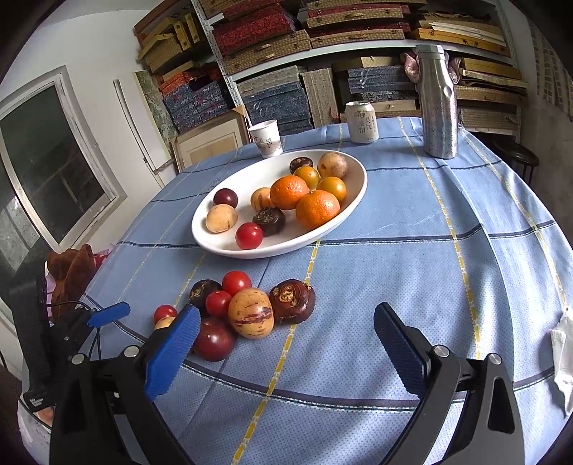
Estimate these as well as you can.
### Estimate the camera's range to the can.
approximately 38.1 cm

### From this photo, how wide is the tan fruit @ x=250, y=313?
approximately 3.7 cm

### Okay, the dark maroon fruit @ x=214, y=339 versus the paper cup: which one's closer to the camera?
the dark maroon fruit

